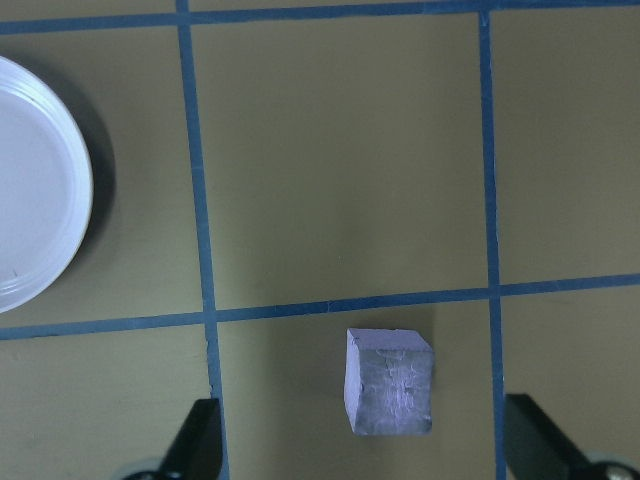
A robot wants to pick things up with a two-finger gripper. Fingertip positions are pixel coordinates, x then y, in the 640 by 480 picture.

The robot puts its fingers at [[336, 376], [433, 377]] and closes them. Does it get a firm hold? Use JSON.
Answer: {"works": true}

